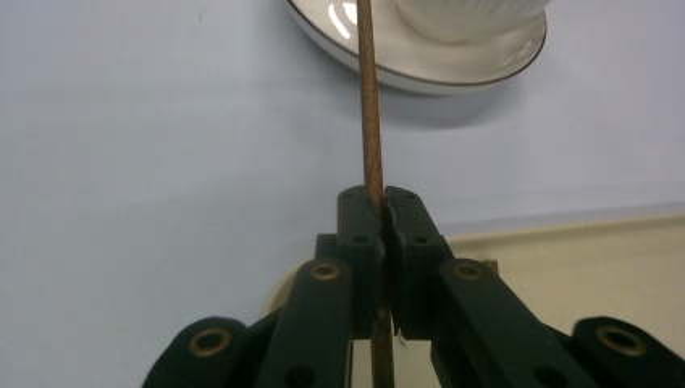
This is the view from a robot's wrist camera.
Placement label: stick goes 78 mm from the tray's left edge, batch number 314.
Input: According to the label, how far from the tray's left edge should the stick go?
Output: It should go 78 mm from the tray's left edge.
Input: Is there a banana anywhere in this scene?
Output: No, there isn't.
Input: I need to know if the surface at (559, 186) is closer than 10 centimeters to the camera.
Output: no
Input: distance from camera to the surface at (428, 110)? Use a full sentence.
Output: Along the camera's viewing axis, the surface at (428, 110) is 21.5 centimeters out.
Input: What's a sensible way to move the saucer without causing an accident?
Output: Keep it level and move it slowly so that what's sitting on it doesn't slide off.
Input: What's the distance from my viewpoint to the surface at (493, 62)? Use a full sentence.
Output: The distance between the lens and the surface at (493, 62) is 22.1 centimeters.
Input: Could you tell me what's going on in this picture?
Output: A dark gripper is holding a thin brown stick above a white surface, with a dark-rimmed saucer and a cream tray nearby.
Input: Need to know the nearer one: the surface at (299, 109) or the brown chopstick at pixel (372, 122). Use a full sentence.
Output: Looking at the surface at (299, 109) and the brown chopstick at pixel (372, 122), the camera sits closer to the brown chopstick at pixel (372, 122).
